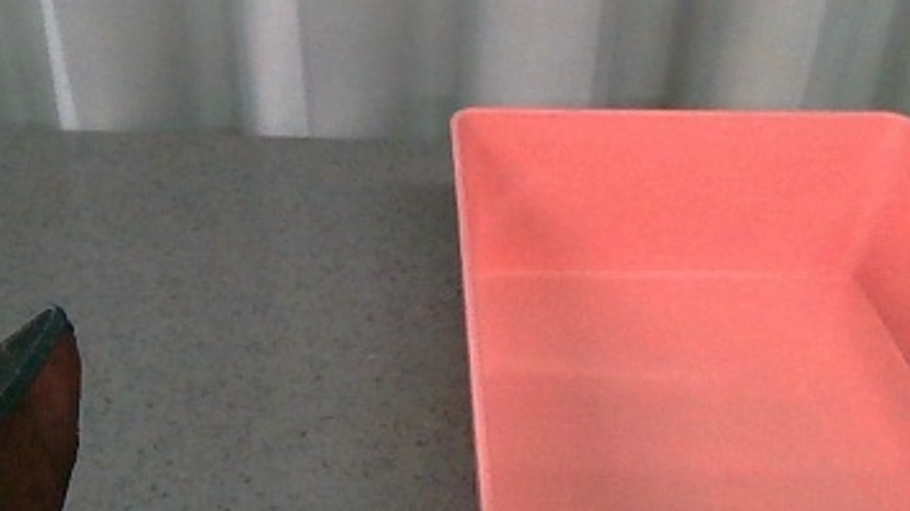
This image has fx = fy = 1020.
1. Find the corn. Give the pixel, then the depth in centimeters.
I can't see the corn here.
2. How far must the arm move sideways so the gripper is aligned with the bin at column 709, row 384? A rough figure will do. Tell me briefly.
Close to 15 centimetres to the right.
